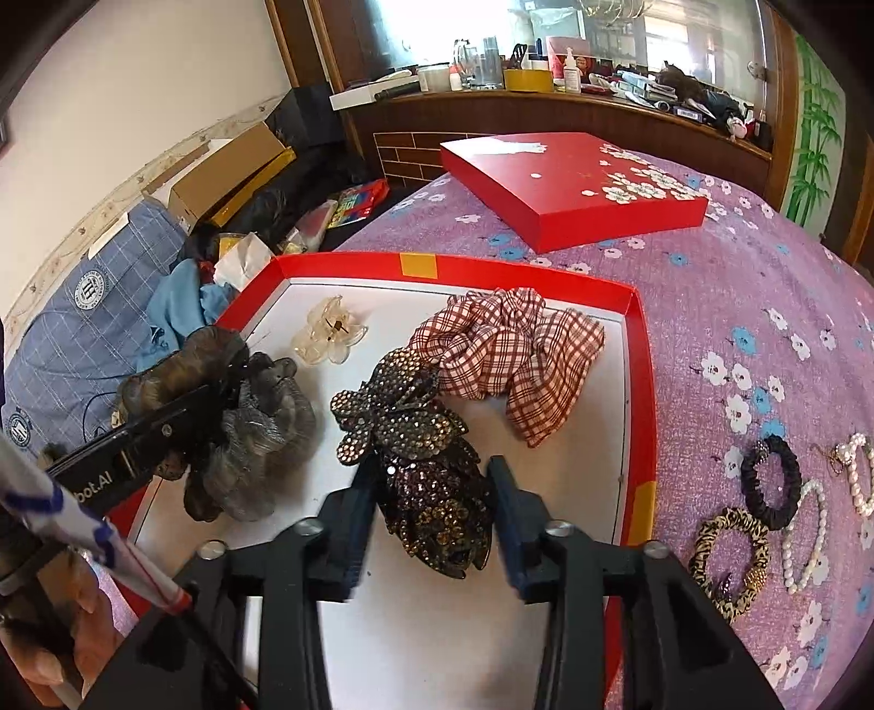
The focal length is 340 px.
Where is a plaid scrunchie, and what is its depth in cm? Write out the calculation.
Position in the image: (508, 350)
Edge pixels: (444, 308), (579, 393)
Span in pixels = √((579 - 444)² + (393 - 308)²) = 160 px
True span ≈ 7.2 cm
Distance from the camera = focal length × true span / span in pixels = 340 × 7.2 / 160 = 15.3 cm
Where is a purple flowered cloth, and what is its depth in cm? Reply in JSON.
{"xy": [710, 284], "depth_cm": 19.8}
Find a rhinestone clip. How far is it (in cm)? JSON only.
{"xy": [415, 437], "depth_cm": 9.8}
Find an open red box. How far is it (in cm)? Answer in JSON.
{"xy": [637, 383], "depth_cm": 14.3}
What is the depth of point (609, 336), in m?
0.175
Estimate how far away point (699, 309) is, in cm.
18.5
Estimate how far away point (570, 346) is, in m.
0.143
